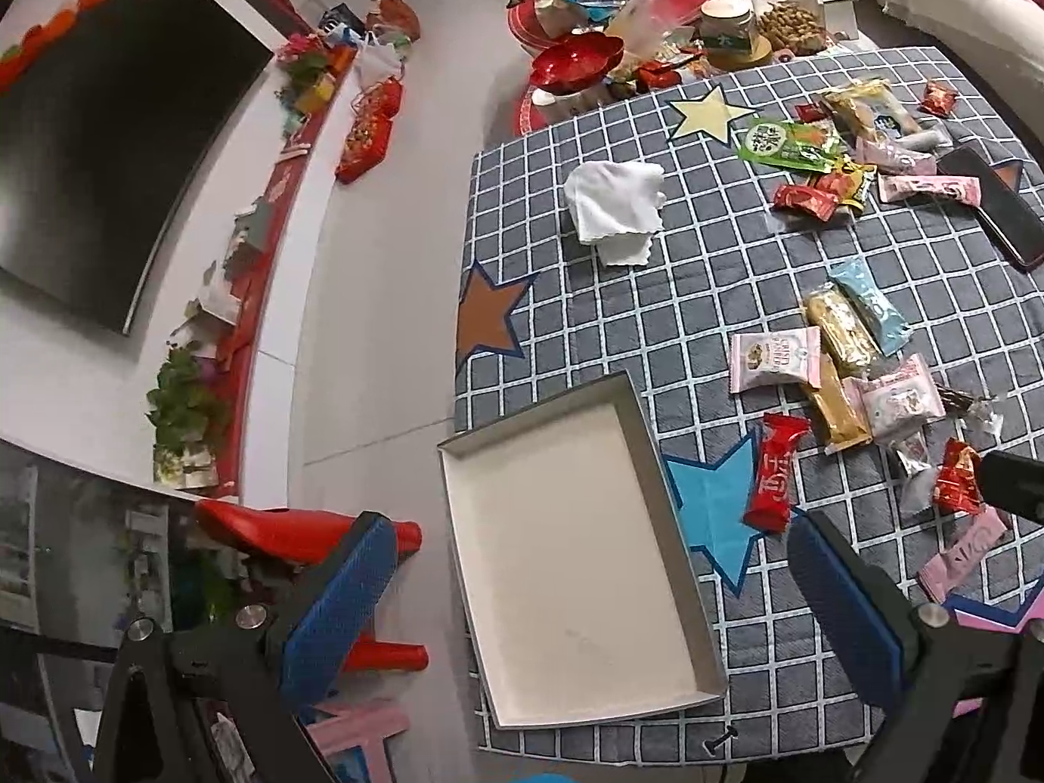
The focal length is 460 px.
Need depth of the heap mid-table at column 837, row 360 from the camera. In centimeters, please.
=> I'd say 34.8 centimeters.
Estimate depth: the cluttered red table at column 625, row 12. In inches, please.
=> 24.5 inches from the camera.
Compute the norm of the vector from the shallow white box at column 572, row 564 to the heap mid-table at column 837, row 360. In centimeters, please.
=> I get 28.5 centimeters.
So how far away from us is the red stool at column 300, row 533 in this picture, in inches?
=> It's roughly 31.3 inches from the lens.
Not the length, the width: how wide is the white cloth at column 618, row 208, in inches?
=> roughly 3.6 inches
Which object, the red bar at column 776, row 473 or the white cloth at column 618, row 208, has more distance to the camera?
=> The white cloth sits farther back.
